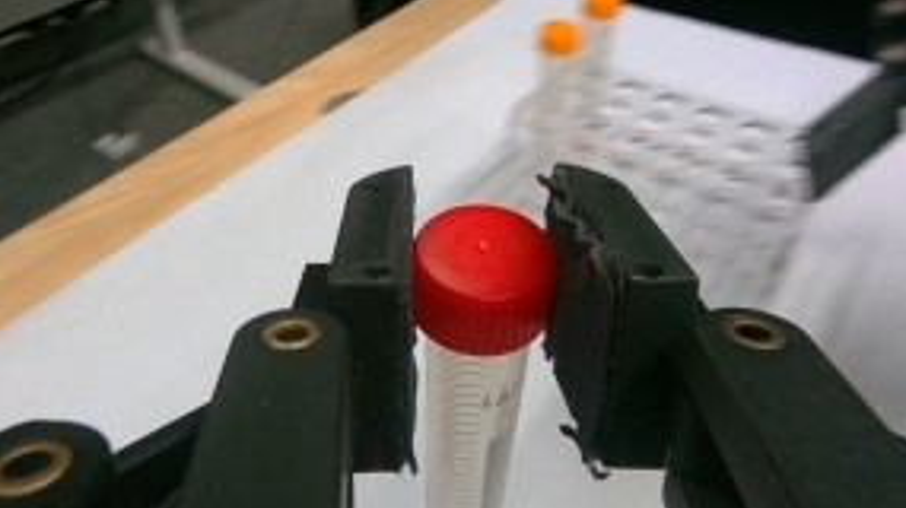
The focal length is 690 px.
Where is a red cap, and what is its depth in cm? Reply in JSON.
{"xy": [484, 261], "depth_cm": 9.1}
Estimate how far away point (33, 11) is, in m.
1.537
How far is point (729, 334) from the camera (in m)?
0.070
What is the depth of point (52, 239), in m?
0.448
